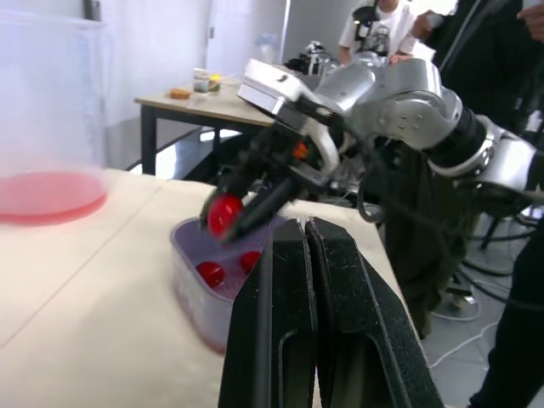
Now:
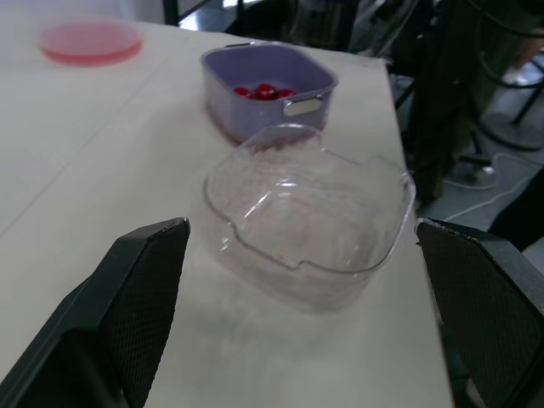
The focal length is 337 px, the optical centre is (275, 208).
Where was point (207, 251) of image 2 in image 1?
out of view
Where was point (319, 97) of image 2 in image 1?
hidden
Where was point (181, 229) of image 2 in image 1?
on the gripper
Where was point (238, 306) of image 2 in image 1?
out of view
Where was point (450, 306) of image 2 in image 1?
on the gripper
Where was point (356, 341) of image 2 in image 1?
out of view
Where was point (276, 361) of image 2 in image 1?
out of view
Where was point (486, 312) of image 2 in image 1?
on the gripper
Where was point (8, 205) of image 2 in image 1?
out of view
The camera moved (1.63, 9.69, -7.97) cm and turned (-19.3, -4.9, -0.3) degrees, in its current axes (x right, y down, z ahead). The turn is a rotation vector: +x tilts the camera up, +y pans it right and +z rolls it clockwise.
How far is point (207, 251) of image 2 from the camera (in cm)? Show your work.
In image 1: out of view, so can't triangulate
Depth by eye ≈ 29.7 cm
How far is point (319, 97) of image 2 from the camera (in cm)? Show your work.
In image 1: hidden, so can't triangulate
Depth by eye ≈ 39.7 cm
